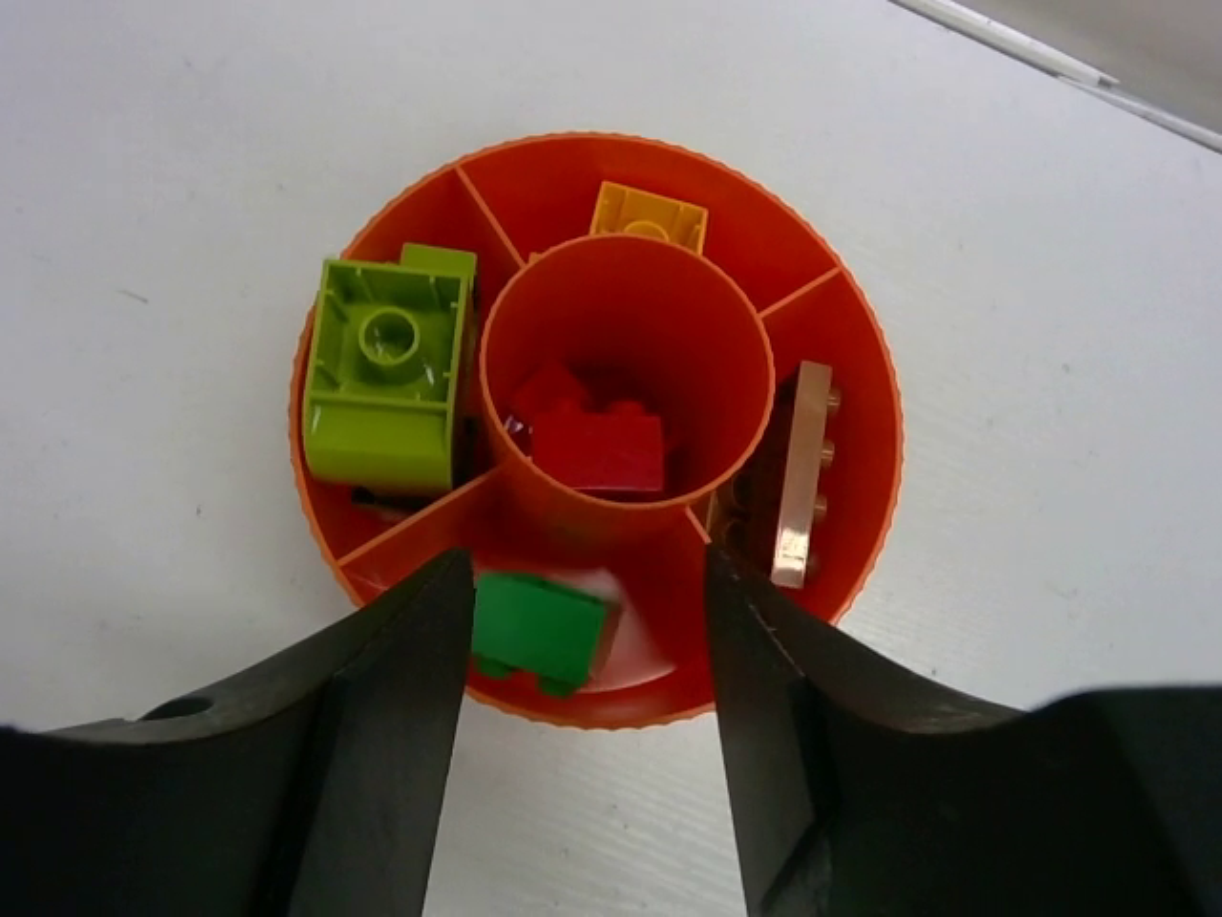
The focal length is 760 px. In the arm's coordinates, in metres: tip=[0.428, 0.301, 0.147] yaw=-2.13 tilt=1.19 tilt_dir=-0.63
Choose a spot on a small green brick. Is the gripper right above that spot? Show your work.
Small green brick: pixel (537, 625)
Where the gripper would land: (570, 589)
Error right in the picture ≈ -0.008 m
Error up in the picture ≈ -0.008 m
Picture right, in the arm's axes = (cos(yaw), sin(yaw)) = (cos(-2.13), sin(-2.13)) = (-0.531, -0.848)
Picture up, in the arm's axes = (-sin(yaw), cos(yaw)) = (0.848, -0.531)
Move = error right × picture right + error up × picture up = -0.008 × (-0.531, -0.848) + (-0.008) × (0.848, -0.531) = (-0.003, 0.011) m
New position = tip + move = (0.428, 0.301) + (-0.003, 0.011) = (0.425, 0.312) m
Distance to move = √((-0.003)² + 0.011²) = 0.011 m
Lined up (within 0.02 m)? 0.011 < 0.02, so yes
